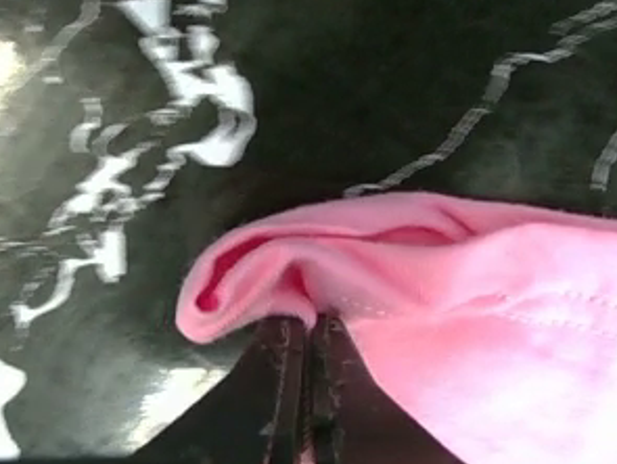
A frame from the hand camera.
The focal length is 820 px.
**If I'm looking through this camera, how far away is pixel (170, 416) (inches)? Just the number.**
6.2

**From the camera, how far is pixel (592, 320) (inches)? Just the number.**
6.1

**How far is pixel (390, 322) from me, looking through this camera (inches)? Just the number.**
6.0

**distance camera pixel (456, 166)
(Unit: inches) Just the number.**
5.7

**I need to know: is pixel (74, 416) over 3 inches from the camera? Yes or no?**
yes

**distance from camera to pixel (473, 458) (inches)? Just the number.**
6.4

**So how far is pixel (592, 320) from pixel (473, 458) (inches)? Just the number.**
1.4

